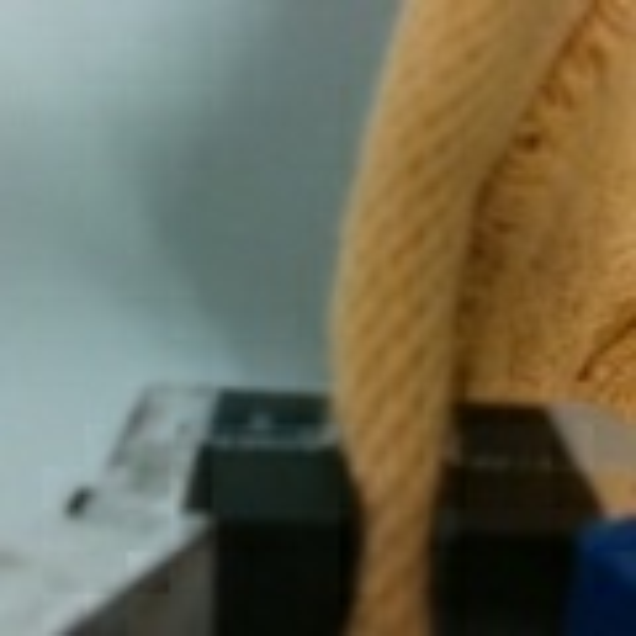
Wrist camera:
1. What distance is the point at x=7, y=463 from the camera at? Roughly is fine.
approximately 0.14 metres
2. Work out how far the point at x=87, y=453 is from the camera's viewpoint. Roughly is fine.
approximately 0.14 metres
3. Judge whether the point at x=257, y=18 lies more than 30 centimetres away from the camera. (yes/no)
no
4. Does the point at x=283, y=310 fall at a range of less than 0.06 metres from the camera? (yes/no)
no
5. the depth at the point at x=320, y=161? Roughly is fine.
approximately 0.12 metres
